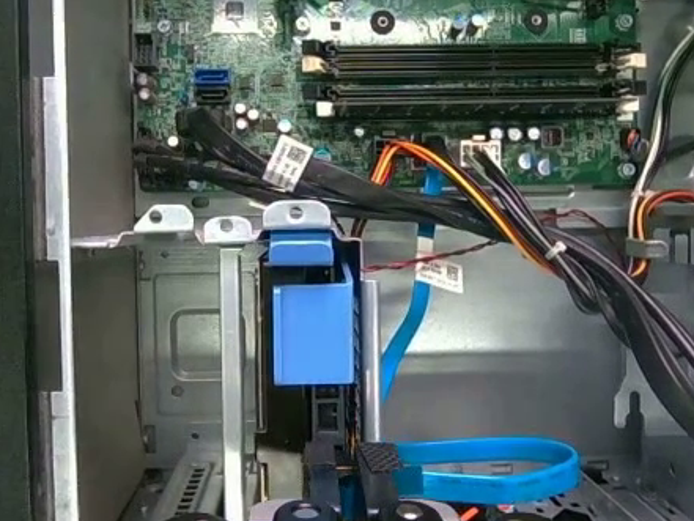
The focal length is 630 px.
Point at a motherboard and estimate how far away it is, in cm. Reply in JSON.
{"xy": [332, 2], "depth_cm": 30.4}
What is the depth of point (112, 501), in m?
0.24
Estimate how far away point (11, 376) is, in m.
0.15
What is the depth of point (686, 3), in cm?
31.4
